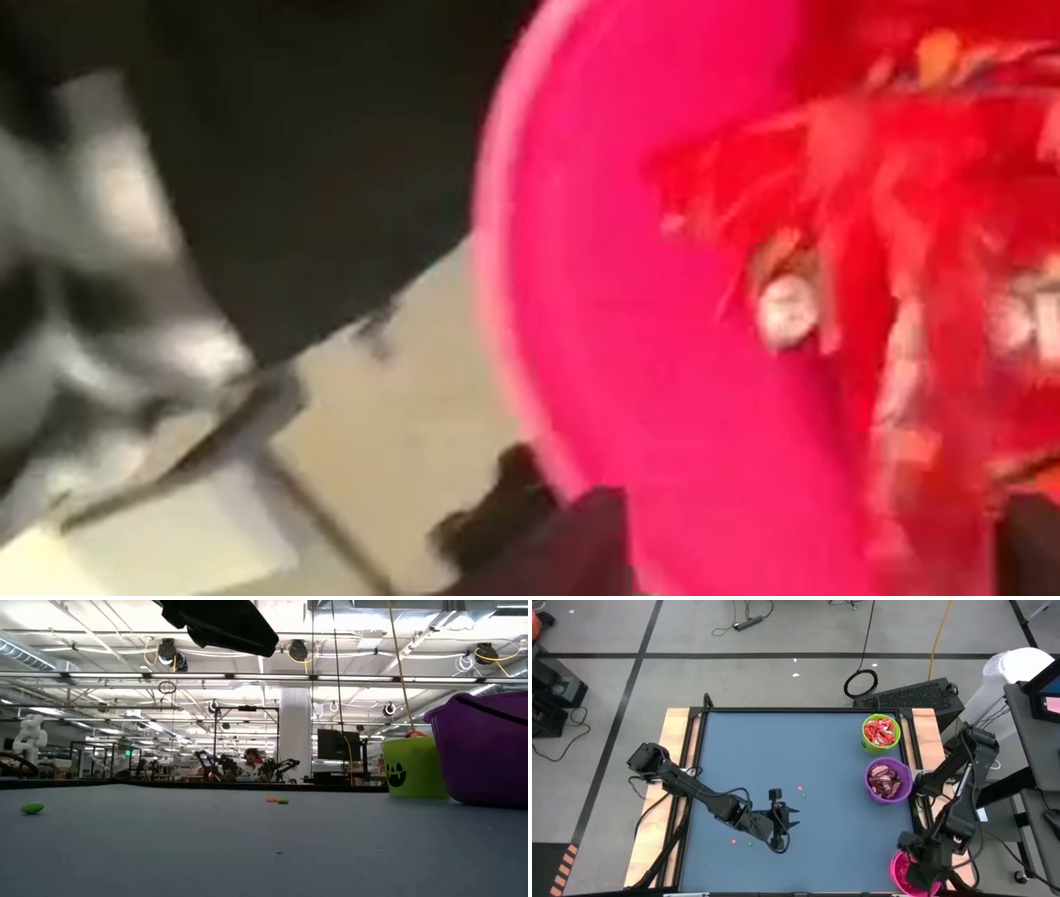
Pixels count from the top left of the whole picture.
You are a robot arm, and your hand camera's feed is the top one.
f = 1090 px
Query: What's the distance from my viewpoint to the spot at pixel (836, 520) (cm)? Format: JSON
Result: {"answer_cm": 18.2}
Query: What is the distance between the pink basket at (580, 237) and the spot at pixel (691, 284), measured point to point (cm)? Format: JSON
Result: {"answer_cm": 2.4}
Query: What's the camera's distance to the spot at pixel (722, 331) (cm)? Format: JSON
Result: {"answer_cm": 18.5}
